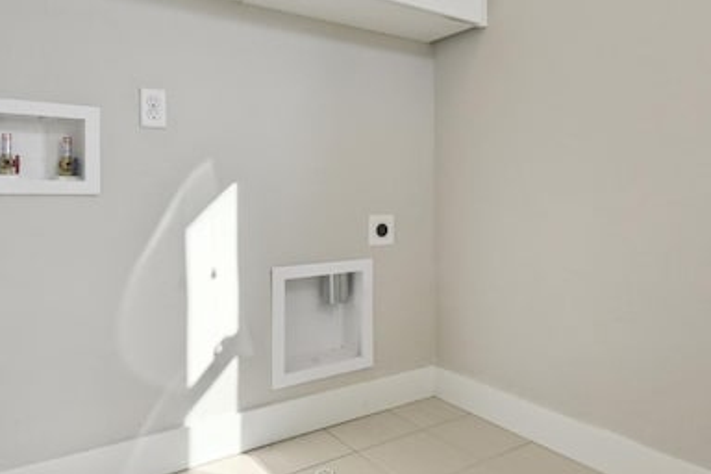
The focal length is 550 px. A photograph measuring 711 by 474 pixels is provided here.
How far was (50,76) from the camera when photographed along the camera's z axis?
66.4 inches

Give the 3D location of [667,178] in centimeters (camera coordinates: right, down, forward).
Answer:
(98, -18, 167)

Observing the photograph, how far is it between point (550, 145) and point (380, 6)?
2.69 ft

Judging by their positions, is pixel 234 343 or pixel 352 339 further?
pixel 352 339

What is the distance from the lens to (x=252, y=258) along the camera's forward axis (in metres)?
2.10

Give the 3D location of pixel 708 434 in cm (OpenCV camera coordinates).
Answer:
(105, 58, 162)

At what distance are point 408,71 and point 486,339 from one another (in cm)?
123

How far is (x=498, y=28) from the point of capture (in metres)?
2.17

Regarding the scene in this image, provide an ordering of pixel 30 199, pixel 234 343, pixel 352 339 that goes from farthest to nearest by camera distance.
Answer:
pixel 352 339 → pixel 234 343 → pixel 30 199

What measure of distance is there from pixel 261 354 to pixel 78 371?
0.62 metres

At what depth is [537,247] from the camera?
2103 millimetres

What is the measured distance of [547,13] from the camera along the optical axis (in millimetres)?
1979

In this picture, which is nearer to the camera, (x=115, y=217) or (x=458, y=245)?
(x=115, y=217)

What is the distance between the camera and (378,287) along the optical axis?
244 centimetres

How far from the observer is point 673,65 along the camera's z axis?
5.33 ft

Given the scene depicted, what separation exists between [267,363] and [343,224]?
0.62 metres

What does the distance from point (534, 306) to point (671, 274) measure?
1.83 feet

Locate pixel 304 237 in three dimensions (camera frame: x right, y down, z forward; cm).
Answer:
(-20, 0, 222)

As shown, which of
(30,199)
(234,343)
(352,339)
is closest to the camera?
(30,199)

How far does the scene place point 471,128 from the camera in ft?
7.70

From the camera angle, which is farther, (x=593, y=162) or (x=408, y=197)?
(x=408, y=197)

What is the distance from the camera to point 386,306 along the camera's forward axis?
2462 millimetres

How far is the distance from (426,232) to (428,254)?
0.11 m
